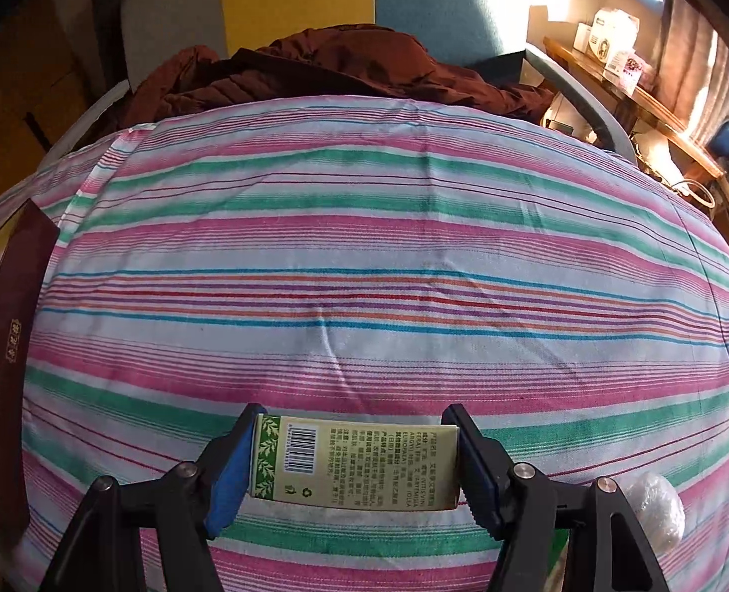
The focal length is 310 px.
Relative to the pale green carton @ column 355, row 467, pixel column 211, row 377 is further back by 0.042 m.
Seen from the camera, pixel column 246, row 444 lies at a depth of 0.089 m.
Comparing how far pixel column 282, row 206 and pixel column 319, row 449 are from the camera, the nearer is pixel column 319, row 449.
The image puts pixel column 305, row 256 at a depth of 0.163 m.
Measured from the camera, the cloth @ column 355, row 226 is 0.173 m away.
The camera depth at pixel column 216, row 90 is 0.314 m.
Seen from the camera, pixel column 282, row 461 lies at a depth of 0.090 m.
